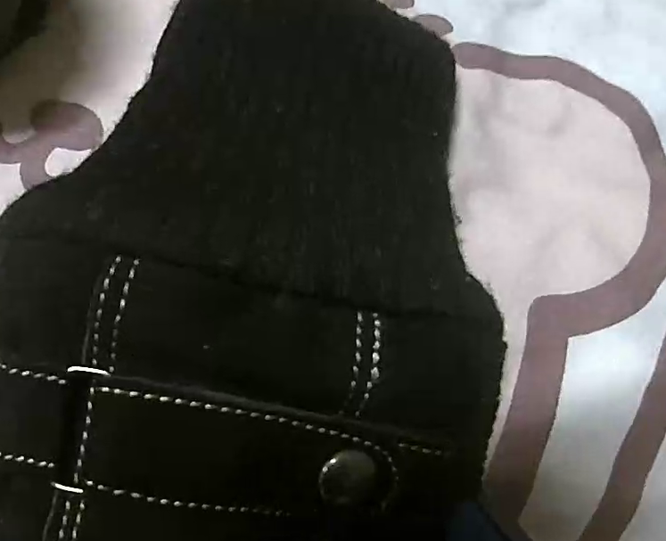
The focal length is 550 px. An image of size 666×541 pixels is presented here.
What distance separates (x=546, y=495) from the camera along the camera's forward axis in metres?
0.109

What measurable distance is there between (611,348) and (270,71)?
10.5 cm

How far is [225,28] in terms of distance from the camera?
0.129 metres

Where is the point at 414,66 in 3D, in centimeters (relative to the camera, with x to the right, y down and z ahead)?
(2.4, -5.6, 14.3)

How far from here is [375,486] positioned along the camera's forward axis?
0.323 feet

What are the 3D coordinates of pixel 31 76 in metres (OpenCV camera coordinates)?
(-0.082, -0.058, 0.132)

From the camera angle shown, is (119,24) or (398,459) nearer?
(398,459)

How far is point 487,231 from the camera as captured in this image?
133 mm

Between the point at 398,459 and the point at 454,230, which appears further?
the point at 454,230

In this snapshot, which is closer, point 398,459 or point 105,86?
point 398,459

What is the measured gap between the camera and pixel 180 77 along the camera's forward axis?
121 mm

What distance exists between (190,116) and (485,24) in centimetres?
10.4

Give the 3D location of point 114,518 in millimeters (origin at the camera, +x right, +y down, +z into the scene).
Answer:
(-37, 43, 83)

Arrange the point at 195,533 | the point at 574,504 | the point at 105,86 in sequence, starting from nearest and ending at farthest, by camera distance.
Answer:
the point at 195,533 < the point at 574,504 < the point at 105,86

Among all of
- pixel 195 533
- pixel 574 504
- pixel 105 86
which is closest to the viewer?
pixel 195 533

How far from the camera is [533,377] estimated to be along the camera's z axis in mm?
119

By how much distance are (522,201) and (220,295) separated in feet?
0.273

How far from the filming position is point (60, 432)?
8.4cm

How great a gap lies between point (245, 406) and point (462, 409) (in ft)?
0.150

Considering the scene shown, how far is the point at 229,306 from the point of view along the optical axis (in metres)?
0.100

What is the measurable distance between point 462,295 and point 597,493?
0.057 metres

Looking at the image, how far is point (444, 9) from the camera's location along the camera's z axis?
0.161m

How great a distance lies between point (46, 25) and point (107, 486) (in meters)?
0.135
